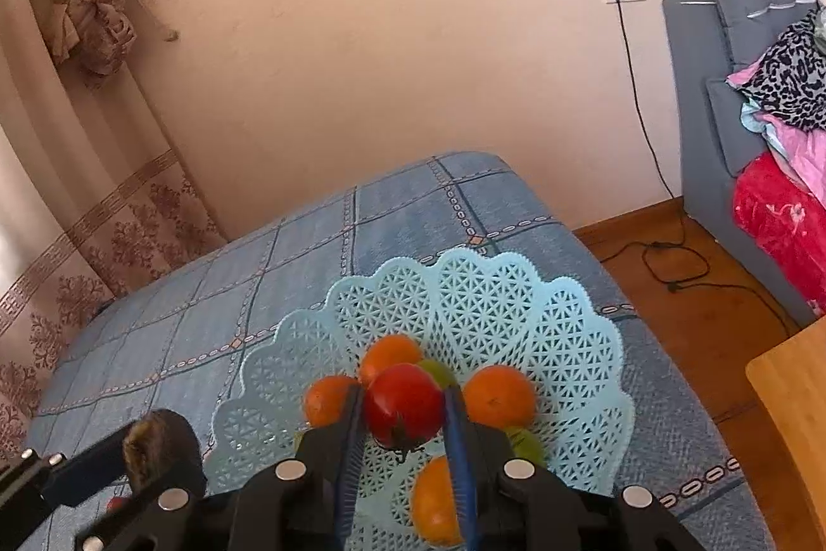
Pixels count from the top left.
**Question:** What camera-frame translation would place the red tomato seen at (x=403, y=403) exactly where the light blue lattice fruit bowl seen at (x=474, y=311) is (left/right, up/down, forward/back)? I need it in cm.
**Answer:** 4.5 cm to the right, then 2.3 cm up, then 13.1 cm forward

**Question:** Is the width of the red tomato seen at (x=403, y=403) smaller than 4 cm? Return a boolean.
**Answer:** true

